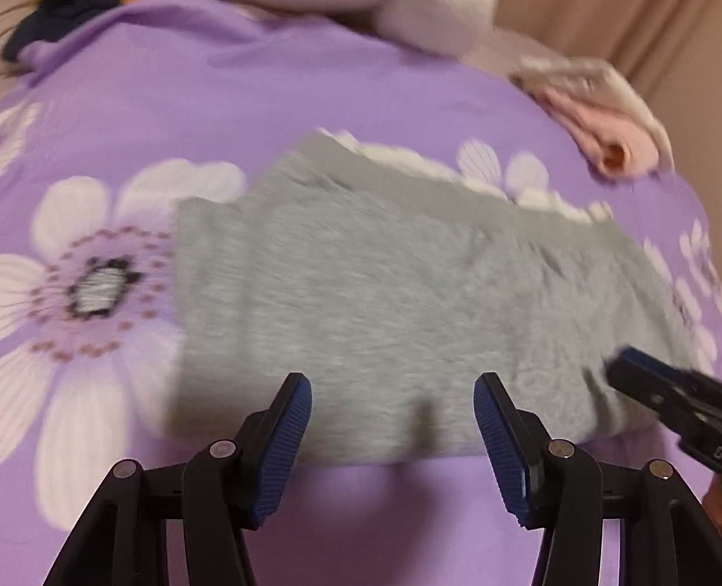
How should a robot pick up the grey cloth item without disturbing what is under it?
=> Pinch a raised edge of the fabric gently and lift slowly, so the cover underneath isn't caught.
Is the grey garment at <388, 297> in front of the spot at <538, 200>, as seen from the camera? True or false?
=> True
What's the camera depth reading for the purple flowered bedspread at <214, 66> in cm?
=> Around 30.8 centimeters
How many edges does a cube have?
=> Twelve edges
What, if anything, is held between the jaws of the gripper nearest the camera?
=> Nothing, they're open and empty.
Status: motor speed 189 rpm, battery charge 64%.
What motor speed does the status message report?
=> 189 rpm
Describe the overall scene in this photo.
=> A grey piece of clothing lies on a purple cover printed with large white flowers. Dark gripper jaws reach in from the bottom, and part of another dark tool shows at the right edge. A few more soft items, including something pink, sit towards the back.
